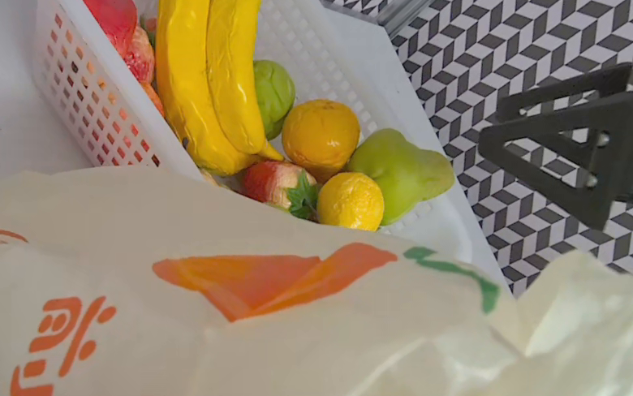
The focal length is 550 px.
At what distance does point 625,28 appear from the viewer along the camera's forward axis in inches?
30.74

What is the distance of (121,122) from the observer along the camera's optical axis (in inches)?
12.76

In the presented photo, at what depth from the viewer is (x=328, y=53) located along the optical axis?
0.50 metres

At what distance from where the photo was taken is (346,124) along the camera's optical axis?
476 millimetres

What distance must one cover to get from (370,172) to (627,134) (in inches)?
7.57

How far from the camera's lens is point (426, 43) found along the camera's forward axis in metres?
0.92

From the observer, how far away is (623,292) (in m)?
0.09

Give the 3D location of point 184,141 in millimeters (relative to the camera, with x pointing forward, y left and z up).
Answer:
(393, 97, 36)

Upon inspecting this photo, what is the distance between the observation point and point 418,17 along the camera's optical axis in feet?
3.05

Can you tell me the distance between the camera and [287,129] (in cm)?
48.2

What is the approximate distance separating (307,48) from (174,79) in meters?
0.15

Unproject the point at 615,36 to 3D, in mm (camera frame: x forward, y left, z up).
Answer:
(787, -365, 186)

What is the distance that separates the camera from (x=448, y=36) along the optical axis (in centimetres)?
90.6

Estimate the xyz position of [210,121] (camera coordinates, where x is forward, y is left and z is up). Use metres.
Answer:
(0.426, 0.083, 0.054)

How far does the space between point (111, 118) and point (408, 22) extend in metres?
0.69
